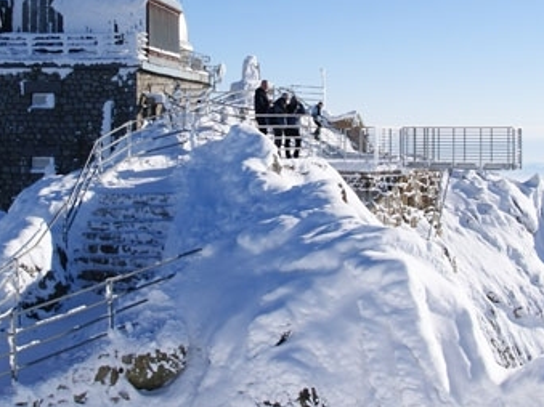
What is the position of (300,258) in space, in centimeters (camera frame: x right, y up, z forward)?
(39, -75, 1143)

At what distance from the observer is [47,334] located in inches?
520

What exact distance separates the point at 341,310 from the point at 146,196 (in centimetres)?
706

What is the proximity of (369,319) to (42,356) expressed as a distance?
490cm

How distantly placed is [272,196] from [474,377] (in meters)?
5.36

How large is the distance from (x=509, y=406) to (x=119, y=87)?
17.8 m

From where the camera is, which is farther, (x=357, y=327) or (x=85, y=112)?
(x=85, y=112)

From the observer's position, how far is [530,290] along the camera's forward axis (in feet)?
101

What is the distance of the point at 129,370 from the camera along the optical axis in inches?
444

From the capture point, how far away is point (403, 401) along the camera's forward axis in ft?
34.0

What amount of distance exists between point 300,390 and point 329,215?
10.3 feet

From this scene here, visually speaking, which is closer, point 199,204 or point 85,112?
point 199,204

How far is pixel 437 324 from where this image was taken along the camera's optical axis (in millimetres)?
10908

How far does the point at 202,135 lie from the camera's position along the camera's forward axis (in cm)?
2003

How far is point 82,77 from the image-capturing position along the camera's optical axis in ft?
83.2

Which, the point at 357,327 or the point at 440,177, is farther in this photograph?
the point at 440,177

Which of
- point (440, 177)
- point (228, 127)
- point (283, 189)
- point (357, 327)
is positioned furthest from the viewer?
point (440, 177)

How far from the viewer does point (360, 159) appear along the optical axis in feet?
70.8

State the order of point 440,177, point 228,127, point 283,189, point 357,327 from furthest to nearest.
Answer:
point 440,177, point 228,127, point 283,189, point 357,327

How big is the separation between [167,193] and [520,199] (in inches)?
1019

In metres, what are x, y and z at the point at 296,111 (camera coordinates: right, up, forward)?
(0.63, 2.43, 21.17)

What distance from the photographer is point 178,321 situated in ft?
38.1

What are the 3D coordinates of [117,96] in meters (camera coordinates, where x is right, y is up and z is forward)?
(-4.90, 3.39, 25.35)
